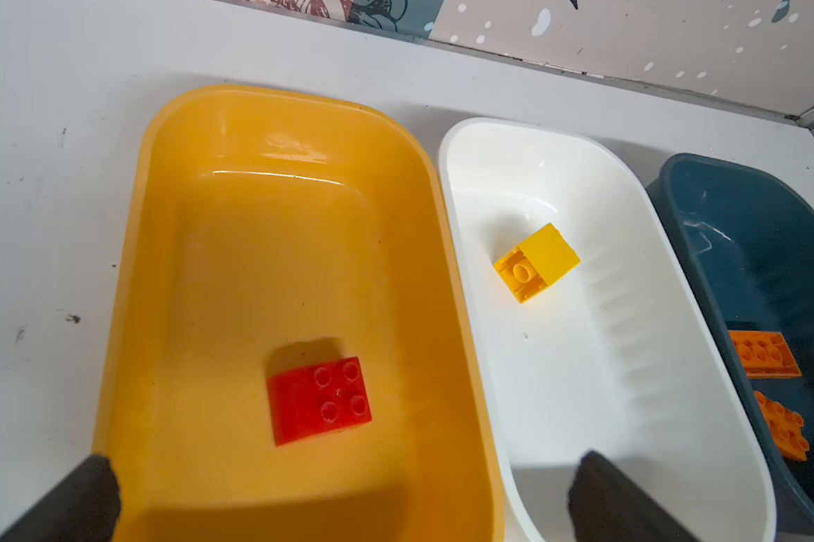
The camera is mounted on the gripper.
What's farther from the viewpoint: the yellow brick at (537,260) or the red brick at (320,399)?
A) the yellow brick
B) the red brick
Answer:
A
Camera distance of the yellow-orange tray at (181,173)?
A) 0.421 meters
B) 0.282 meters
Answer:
B
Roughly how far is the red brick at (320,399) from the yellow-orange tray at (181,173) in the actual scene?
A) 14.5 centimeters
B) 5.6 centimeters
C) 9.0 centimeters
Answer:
A
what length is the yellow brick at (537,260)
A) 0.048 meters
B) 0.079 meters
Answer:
A
